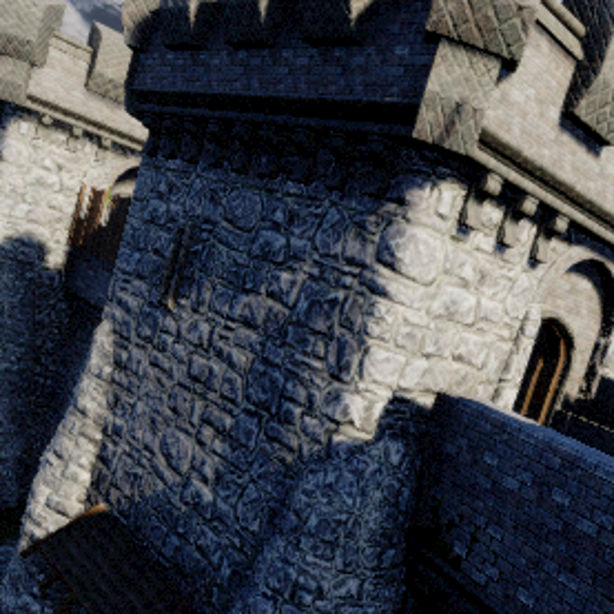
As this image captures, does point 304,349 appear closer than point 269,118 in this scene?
Yes

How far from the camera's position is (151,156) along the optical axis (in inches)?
705

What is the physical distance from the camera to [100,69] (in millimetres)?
26775

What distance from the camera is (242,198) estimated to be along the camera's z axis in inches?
572

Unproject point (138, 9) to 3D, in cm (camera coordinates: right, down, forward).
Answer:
(-353, -644, 1786)

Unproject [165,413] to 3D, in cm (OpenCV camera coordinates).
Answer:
(-286, 228, 1531)

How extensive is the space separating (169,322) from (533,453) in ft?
29.2

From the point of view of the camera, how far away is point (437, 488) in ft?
36.3

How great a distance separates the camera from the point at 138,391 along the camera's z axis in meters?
16.4

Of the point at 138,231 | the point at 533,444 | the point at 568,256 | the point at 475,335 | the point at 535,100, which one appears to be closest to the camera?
the point at 533,444

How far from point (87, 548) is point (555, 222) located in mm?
11715

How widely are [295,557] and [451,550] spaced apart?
7.97ft

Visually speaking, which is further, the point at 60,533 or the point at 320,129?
the point at 60,533

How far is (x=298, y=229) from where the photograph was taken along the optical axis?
12.9m

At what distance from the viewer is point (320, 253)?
12.3m

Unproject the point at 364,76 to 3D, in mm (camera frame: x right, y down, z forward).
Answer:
(974, -3467, 11524)

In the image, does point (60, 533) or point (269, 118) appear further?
point (60, 533)

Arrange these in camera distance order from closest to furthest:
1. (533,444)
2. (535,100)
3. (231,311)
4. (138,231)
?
1. (533,444)
2. (535,100)
3. (231,311)
4. (138,231)

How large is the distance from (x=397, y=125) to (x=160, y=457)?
8399 millimetres

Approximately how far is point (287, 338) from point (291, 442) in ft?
6.02

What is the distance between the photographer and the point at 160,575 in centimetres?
1393

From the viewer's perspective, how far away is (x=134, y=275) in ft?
57.5

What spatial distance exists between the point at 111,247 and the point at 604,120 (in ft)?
58.0
